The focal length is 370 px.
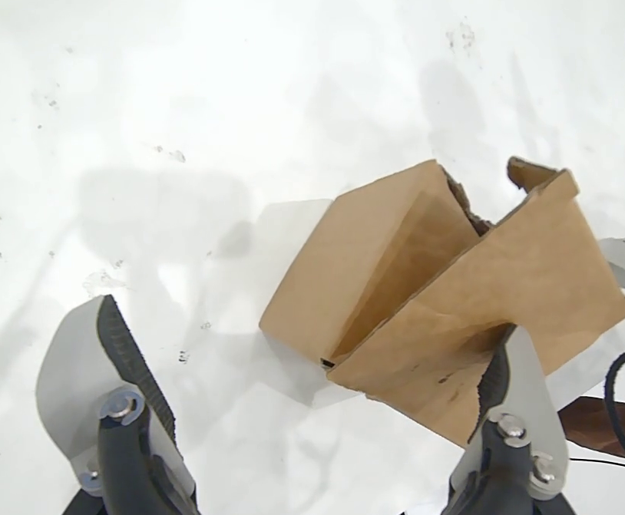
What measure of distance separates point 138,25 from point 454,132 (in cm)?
17.8

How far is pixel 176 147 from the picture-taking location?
17.1 cm

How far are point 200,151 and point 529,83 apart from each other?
0.233m

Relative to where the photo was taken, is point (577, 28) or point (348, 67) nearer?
point (348, 67)

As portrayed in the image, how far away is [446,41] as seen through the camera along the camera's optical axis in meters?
0.236

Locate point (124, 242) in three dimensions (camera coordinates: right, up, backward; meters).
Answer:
(-0.082, 0.006, -0.161)

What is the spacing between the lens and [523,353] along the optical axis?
0.106m

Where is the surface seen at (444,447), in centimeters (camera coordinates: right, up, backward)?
(9.2, -12.9, -23.5)

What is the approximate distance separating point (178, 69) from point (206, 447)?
177 millimetres

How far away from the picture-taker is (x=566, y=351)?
0.131m

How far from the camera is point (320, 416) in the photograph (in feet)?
0.649

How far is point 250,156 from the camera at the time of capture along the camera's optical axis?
185 millimetres

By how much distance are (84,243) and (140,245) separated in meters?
0.022

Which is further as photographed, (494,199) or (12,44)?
(494,199)

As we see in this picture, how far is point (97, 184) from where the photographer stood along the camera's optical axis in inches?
6.23

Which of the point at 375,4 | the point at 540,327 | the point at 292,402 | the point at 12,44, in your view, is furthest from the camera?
the point at 375,4

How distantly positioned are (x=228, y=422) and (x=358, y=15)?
224 millimetres

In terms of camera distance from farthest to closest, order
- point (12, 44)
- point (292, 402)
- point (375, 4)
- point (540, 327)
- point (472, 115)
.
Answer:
point (472, 115), point (375, 4), point (292, 402), point (12, 44), point (540, 327)

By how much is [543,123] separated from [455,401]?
0.779 feet

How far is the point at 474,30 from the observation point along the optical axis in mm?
245

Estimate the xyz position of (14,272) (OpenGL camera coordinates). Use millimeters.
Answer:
(-120, -5, -144)

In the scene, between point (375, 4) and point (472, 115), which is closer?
point (375, 4)

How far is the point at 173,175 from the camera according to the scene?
0.171 m
